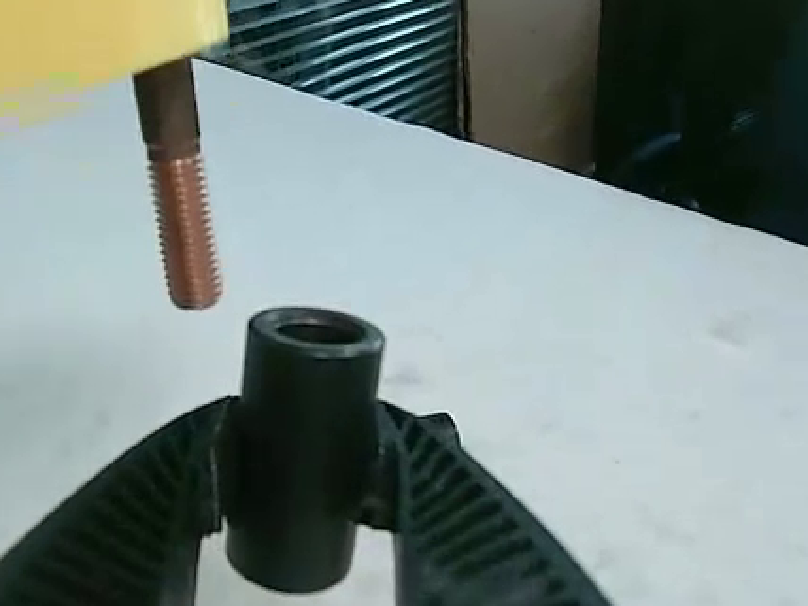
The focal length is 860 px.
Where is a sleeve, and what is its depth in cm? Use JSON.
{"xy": [312, 369], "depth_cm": 11.7}
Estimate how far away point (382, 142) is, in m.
0.521
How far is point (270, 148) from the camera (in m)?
0.513
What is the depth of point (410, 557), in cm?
9.7
